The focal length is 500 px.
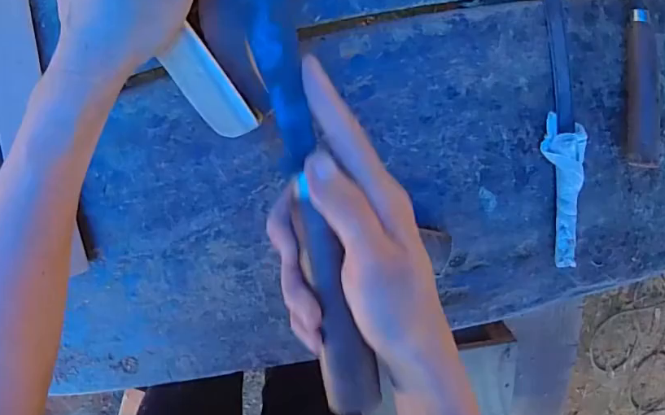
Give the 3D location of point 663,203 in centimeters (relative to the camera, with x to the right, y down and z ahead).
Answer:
(34.3, -1.4, 42.9)

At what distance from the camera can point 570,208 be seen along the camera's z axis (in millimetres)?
410

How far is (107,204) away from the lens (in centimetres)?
38.6

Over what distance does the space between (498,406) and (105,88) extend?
669 mm

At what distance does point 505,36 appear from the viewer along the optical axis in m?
0.383

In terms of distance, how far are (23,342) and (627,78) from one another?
1.649 feet

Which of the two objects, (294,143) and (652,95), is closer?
(294,143)

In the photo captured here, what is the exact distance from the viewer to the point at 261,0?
251mm

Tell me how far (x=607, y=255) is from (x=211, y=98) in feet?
1.300

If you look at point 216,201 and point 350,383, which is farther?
point 216,201

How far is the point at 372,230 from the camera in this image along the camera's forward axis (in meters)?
0.236

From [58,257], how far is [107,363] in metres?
0.250

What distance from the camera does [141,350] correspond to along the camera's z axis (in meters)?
0.420

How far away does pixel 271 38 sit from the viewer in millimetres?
254

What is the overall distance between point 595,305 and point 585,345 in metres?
0.114

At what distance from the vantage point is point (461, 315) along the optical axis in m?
0.437

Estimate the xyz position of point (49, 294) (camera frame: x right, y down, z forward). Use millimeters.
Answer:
(-136, 42, 213)

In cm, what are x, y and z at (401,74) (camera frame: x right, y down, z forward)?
(5.7, -10.4, 38.4)

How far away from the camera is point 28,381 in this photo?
20.2 centimetres

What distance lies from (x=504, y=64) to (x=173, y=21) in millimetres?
279
